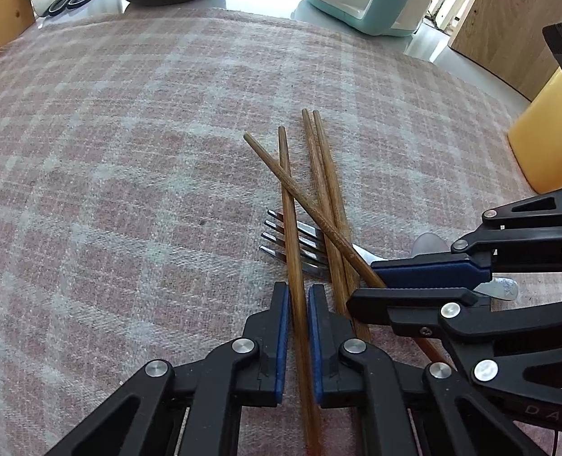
Looking at this photo, what's the depth of pixel column 146, row 4?
Answer: 22.2 cm
Is the separation between pixel column 247, row 358 and the camera under 3.6 cm? Return a boolean.
Answer: false
Distance of pixel column 273, row 48 from camera < 30 cm? Return a boolean.
Answer: true
